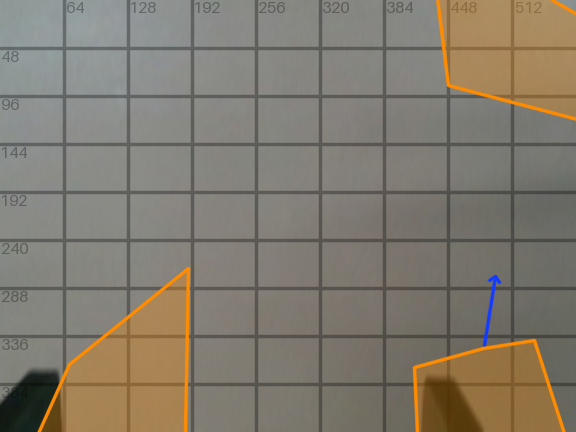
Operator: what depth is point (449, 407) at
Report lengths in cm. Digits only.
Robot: 13.6
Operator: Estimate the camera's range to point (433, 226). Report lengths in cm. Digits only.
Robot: 58.4
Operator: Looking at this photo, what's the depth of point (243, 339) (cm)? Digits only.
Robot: 61.0
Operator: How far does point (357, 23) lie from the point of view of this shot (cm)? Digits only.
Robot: 54.0
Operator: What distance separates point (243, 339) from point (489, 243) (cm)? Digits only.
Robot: 25.4
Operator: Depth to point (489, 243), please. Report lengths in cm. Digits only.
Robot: 58.8
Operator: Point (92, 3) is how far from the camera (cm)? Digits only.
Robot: 53.5
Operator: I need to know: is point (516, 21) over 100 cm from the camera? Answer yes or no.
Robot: No
